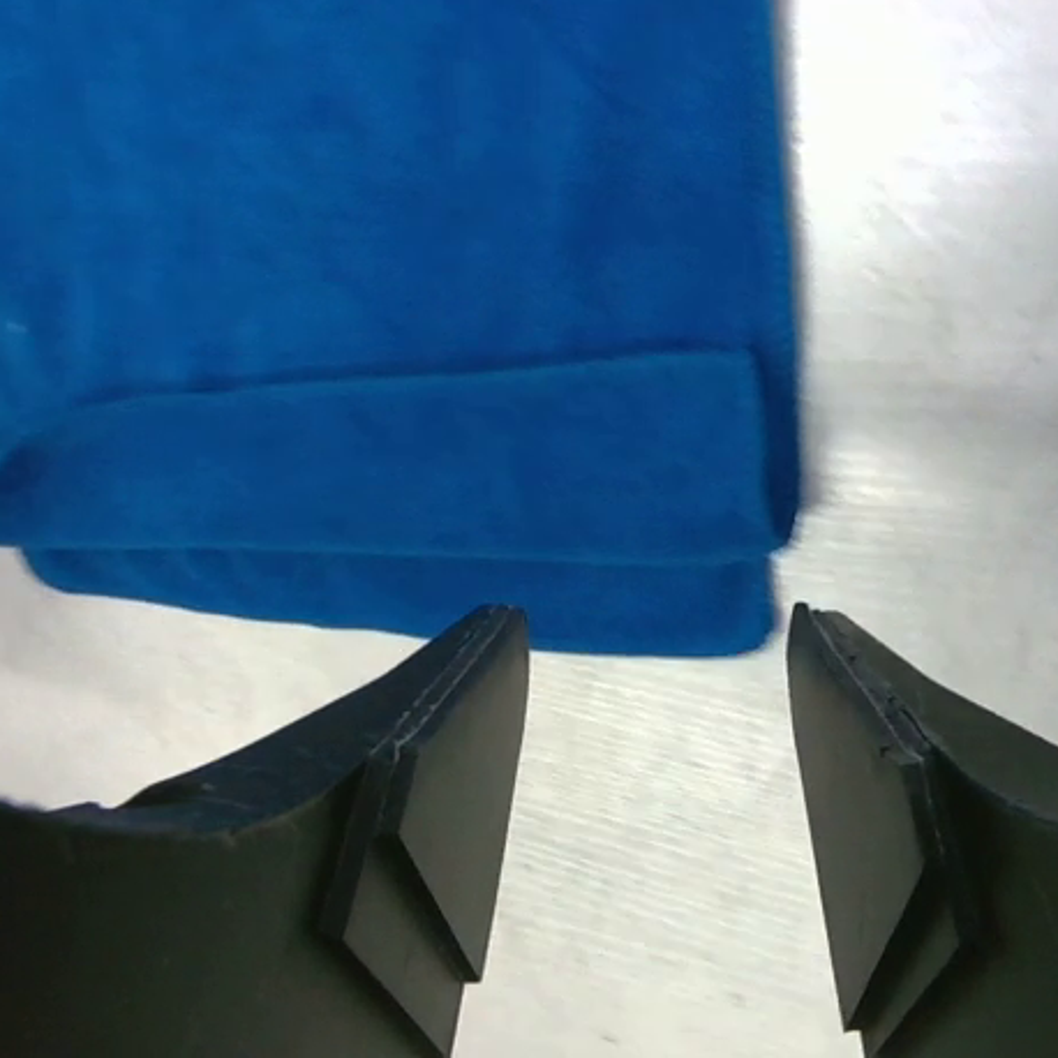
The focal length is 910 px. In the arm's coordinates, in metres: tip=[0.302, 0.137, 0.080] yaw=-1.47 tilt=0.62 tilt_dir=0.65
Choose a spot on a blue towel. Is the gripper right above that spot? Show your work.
Blue towel: pixel (356, 278)
Spot straight below the gripper: (746, 492)
Offset right in the picture: about -0.111 m
Offset up in the picture: about 0.041 m
Picture right, in the arm's axes = (cos(yaw), sin(yaw)) = (cos(-1.47), sin(-1.47)) = (0.101, -0.995)
Picture up, in the arm's axes = (-sin(yaw), cos(yaw)) = (0.995, 0.101)
Move = offset right * picture right + offset up * picture up = -0.111 * (0.101, -0.995) + 0.041 * (0.995, 0.101) = (0.030, 0.115) m
New position = tip + move = (0.302, 0.137) + (0.030, 0.115) = (0.332, 0.252) m
Length of the move = sqrt(0.030^2 + 0.115^2) = 0.119 m
Lined up (within 0.02 m)? 0.119 >= 0.02, so no
